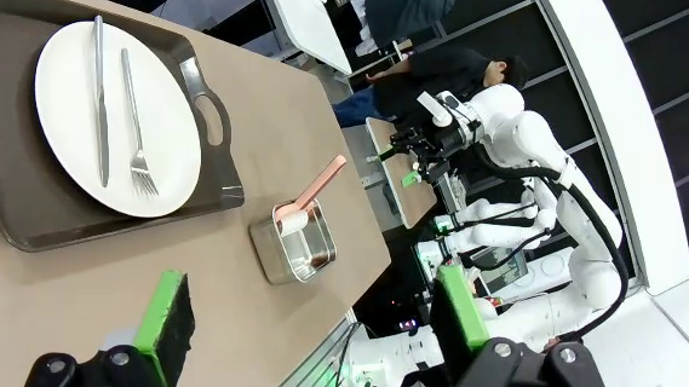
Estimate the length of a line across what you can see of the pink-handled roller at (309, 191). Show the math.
Physical span ≈ 14.2 cm
Edge pixels: (276, 222), (345, 160)
Span in the image = sqrt((345 - 276)^2 + (222 - 160)^2) = 93 px
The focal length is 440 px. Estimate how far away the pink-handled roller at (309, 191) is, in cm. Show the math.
Distance = focal length * physical span / span in the image = 440 * 14.2 / 93 = 67.2 cm
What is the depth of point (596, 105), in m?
3.55
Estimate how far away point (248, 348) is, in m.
0.54
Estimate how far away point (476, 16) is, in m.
4.12
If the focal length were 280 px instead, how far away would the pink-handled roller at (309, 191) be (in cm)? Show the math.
Distance = focal length * physical span / span in the image = 280 * 14.2 / 93 = 42.8 cm
